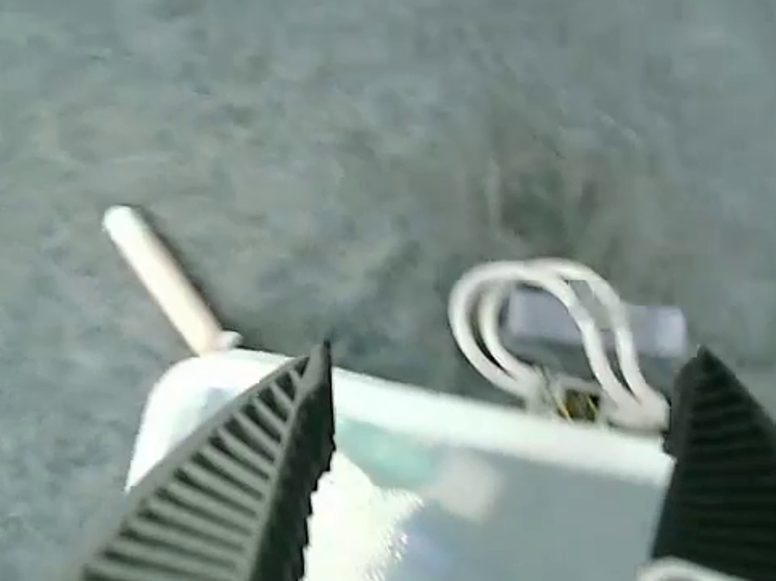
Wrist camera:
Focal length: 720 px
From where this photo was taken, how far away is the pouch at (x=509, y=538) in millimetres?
252 millimetres
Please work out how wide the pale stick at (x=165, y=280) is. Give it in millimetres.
14 millimetres
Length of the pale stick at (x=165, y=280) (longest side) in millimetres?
70 millimetres
